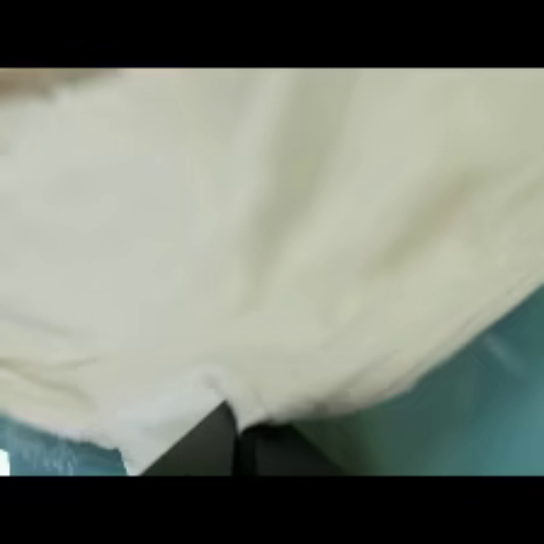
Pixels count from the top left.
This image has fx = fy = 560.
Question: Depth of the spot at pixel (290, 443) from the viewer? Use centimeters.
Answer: 15.0 cm

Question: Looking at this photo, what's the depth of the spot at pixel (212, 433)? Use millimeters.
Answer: 158 mm

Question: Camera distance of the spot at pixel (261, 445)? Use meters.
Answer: 0.155 m

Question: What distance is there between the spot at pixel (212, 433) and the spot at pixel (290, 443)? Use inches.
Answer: 0.9 in

